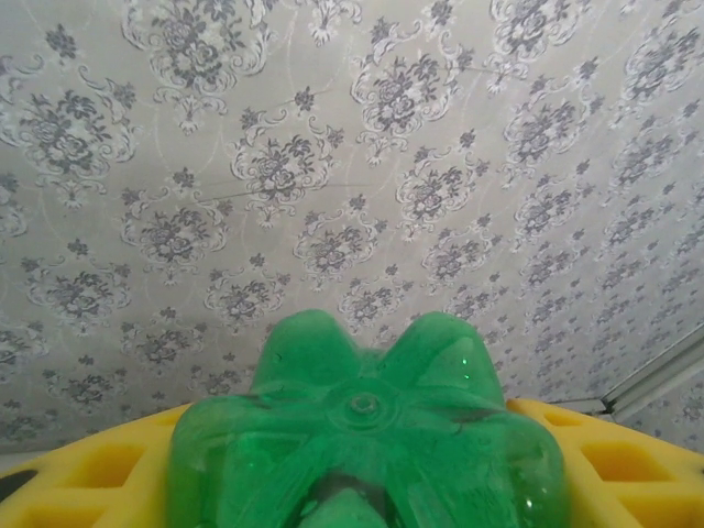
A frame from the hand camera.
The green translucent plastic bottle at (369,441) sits 2.5 inches from the camera.
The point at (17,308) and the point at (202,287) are 4.9 inches apart.
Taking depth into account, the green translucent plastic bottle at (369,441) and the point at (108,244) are 10.9 inches apart.
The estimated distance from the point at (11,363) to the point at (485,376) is 15.6 inches.
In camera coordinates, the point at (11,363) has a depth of 13.2 inches.
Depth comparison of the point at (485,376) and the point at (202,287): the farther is the point at (202,287).
